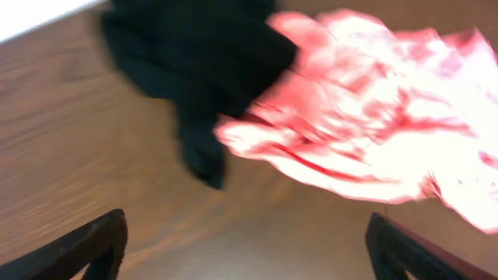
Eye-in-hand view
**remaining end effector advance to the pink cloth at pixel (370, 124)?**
About 18.3 cm.

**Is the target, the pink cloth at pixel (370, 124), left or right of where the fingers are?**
Right, no doubt.

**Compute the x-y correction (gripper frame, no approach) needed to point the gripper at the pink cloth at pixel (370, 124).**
Move 13.3 cm to the right and 2.8 cm down.

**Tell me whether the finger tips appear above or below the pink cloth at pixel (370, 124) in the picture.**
The finger tips appear below the pink cloth at pixel (370, 124) in the picture.

